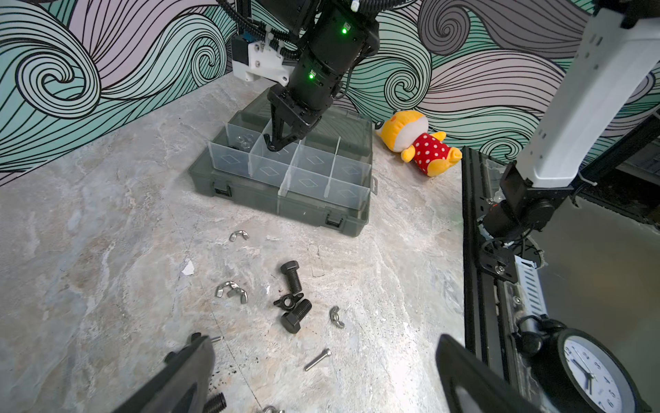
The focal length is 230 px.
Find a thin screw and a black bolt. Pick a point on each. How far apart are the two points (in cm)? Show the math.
Thin screw: pixel (326, 353), depth ≈ 28.9 cm
Black bolt: pixel (292, 317), depth ≈ 28.8 cm
Gap across the image ≈ 6.0 cm
Depth gap = 28.9 - 28.8 = 0.1 cm
Distance = √(gap across the image² + depth gap²) = √(6.0² + 0.1²) = 6.0 cm
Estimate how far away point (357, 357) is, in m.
0.295
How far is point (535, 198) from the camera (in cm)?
35.8
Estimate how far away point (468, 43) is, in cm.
54.6
